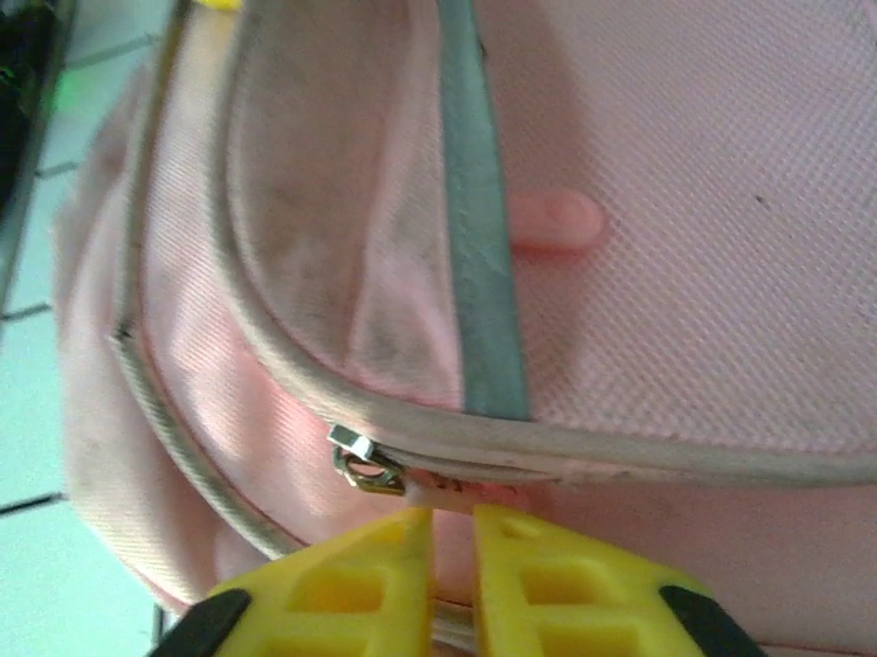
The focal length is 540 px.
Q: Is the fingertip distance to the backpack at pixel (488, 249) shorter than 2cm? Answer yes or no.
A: No.
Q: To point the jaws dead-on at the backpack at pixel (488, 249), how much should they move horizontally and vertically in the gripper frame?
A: Right 0.6cm / up 4.7cm.
